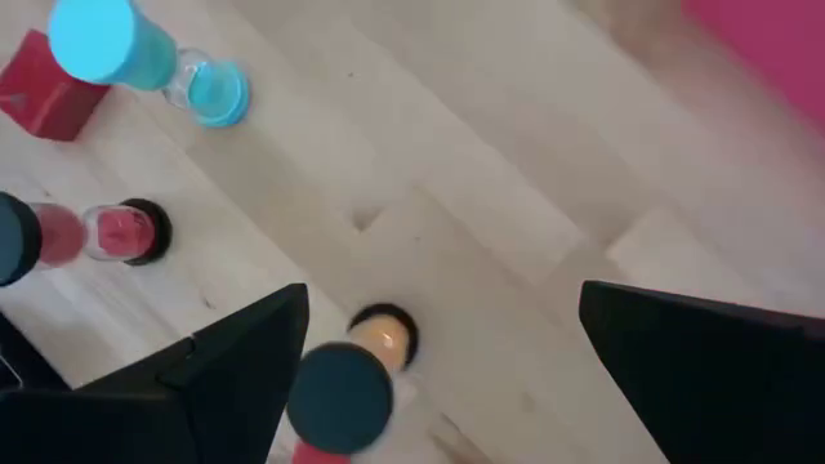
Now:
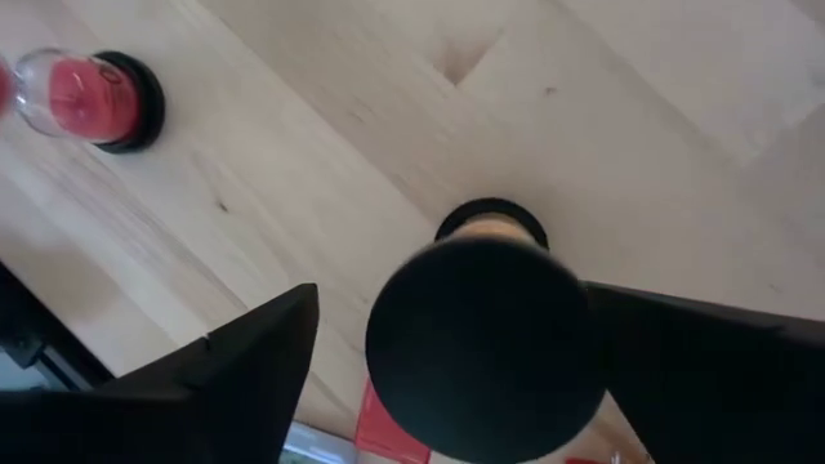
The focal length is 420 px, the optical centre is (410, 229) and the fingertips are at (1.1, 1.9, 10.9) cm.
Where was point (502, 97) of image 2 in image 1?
[390, 241]
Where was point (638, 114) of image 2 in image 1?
[471, 256]
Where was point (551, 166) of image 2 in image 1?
[421, 285]
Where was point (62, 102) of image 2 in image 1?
[105, 236]
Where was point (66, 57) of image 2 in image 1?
[112, 208]
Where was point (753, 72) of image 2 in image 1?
[532, 237]
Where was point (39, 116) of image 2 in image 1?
[93, 248]
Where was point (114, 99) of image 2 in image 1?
[139, 233]
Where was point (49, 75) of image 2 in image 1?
[97, 219]
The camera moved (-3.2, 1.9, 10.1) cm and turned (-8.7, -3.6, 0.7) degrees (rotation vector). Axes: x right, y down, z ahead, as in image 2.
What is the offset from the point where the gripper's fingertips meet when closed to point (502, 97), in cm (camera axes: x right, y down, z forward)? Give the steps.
In image 1: (390, 241)
Lens distortion: small
Without the rotation = (390, 241) rotated by (8.7, 3.6, -0.7) degrees = (416, 177)
Parallax in x = 416 - 502 = -86 px
Pixels from centre = 416 - 410 = 6 px
Depth = (focal length * move right - pixels from centre * move ahead) / parallax = (420 * (-3.2) - 6 * 10.1) / (-86) = (-1344 - 60.6) / (-86) = -1404.6 / (-86) = 16.3 cm
Right of the camera = (x - centre x) * depth / focal length = (502 - 410) * 16.3 / 420 = 3.6 cm
Down from the camera = (y - centre y) * depth / focal length = (97 - 229) * 16.3 / 420 = -5.1 cm
Offset = (right, down, depth) - fingertips = (3.6, -5.1, 16.3) - (1.1, 1.9, 10.9) = (2.5, -7.0, 5.4) cm
Would closing now pinch that exact spot? no
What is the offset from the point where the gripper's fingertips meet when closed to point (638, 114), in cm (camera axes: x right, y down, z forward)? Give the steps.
In image 1: (471, 256)
Lens distortion: small
Without the rotation = (471, 256) rotated by (8.7, 3.6, -0.7) degrees = (498, 191)
Parallax in x = 498 - 638 = -140 px
Pixels from centre = 498 - 410 = 88 px
Depth = (focal length * move right - pixels from centre * move ahead) / parallax = (420 * (-3.2) - 88 * 10.1) / (-140) = (-1344 - 888.8) / (-140) = -2232.8 / (-140) = 15.9 cm
Right of the camera = (x - centre x) * depth / focal length = (638 - 410) * 15.9 / 420 = 8.6 cm
Down from the camera = (y - centre y) * depth / focal length = (114 - 229) * 15.9 / 420 = -4.4 cm
Offset = (right, down, depth) - fingertips = (8.6, -4.4, 15.9) - (1.1, 1.9, 10.9) = (7.5, -6.3, 5.0) cm
Would closing now pinch that exact spot? no
